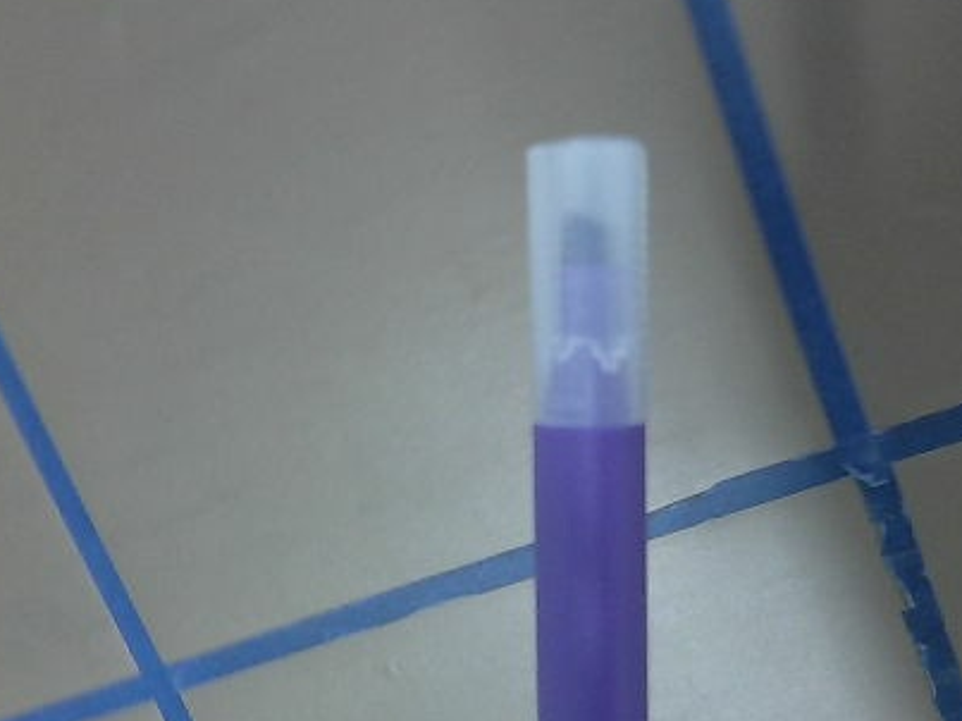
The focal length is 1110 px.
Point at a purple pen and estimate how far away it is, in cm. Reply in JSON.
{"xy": [583, 180], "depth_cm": 14.0}
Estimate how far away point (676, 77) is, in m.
0.29
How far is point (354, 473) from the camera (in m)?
0.34
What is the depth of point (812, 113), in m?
0.28
